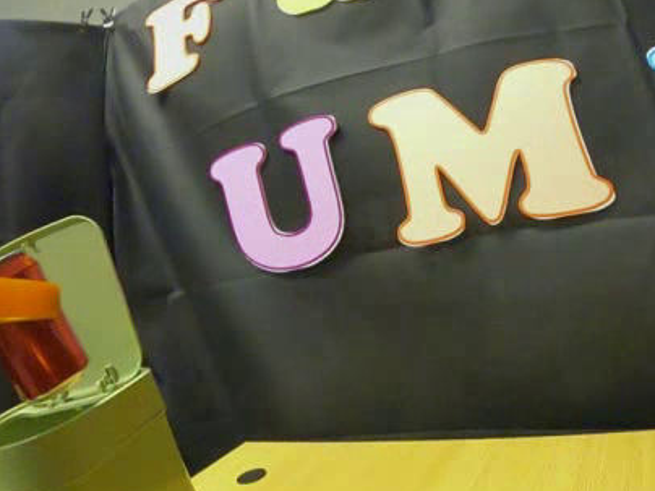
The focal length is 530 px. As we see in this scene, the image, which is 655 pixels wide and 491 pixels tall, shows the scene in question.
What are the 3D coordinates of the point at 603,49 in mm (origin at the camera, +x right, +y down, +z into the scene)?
(394, -393, 721)

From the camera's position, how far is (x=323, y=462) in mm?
750

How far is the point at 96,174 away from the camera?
127.3 centimetres

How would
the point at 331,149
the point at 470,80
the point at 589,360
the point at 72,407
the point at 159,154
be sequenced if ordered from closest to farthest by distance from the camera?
1. the point at 72,407
2. the point at 589,360
3. the point at 470,80
4. the point at 331,149
5. the point at 159,154

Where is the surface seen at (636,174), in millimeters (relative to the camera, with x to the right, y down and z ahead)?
(426, -151, 683)

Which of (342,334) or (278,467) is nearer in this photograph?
(278,467)

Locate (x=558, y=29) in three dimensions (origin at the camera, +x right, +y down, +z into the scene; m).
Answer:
(0.336, -0.436, 0.761)

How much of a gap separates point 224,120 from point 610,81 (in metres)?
0.723

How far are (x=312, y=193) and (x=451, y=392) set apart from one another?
0.465 m

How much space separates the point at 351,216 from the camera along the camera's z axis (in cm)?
92.2

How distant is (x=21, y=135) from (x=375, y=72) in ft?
2.739

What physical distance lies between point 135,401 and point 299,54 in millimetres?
840

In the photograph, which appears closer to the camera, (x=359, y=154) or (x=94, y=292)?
(x=94, y=292)

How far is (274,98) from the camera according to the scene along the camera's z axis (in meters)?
1.032

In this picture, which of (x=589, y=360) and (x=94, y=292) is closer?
(x=94, y=292)

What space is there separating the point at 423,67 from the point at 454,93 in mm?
85

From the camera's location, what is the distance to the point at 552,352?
73.0 centimetres

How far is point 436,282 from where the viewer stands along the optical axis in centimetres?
83.5

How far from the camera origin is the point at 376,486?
620mm

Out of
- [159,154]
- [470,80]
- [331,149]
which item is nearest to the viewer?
[470,80]

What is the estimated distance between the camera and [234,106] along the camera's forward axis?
108.4 centimetres

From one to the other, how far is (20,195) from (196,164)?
43.3 cm

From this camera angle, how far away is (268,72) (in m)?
1.048
